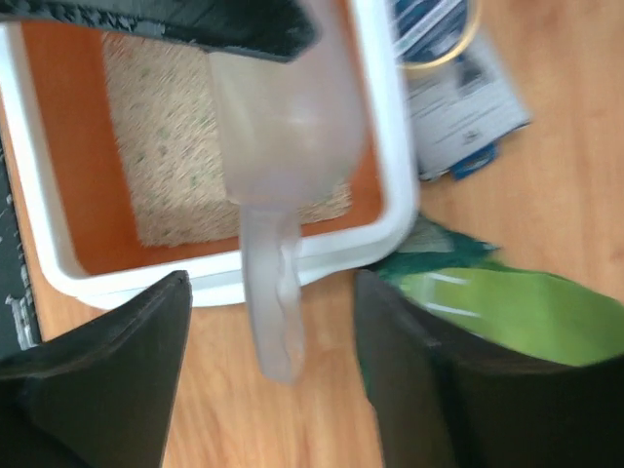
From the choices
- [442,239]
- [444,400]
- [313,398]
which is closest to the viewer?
[444,400]

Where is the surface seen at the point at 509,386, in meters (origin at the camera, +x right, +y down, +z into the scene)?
(0.024, 0.019, 0.054)

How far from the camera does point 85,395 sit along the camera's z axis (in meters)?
0.07

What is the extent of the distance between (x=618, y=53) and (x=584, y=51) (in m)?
0.04

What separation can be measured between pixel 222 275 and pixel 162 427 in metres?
0.16

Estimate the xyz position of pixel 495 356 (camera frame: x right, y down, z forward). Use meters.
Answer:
(0.033, 0.022, 0.079)

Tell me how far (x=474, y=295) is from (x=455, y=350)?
0.17 meters

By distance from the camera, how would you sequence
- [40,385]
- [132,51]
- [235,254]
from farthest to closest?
[132,51]
[235,254]
[40,385]

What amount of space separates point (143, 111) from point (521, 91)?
386mm

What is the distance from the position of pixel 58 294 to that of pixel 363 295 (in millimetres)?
396

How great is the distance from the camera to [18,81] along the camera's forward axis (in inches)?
10.07

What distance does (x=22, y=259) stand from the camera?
406 mm

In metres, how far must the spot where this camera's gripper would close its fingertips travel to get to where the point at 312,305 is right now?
0.30

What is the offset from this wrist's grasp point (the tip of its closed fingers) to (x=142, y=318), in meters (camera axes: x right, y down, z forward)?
(-0.021, 0.003, -0.051)

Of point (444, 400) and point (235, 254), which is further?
point (235, 254)

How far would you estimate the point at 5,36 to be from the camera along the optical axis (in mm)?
254

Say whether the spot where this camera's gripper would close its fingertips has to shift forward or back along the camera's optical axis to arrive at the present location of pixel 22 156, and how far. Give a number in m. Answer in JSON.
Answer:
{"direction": "forward", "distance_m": 0.103}

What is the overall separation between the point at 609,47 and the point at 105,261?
1.747 feet

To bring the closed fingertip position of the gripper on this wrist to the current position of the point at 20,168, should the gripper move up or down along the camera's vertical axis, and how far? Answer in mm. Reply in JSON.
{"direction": "up", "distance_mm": 60}

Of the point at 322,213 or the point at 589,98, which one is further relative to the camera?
the point at 589,98

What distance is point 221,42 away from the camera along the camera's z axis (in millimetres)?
106

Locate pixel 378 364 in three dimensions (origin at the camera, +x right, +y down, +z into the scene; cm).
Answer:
(1.8, 3.6, 11.9)

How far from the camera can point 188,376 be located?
0.44 metres

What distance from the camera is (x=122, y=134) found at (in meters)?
0.40

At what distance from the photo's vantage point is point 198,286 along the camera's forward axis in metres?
0.27

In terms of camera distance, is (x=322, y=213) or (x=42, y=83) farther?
(x=322, y=213)

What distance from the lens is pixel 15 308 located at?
0.41 m
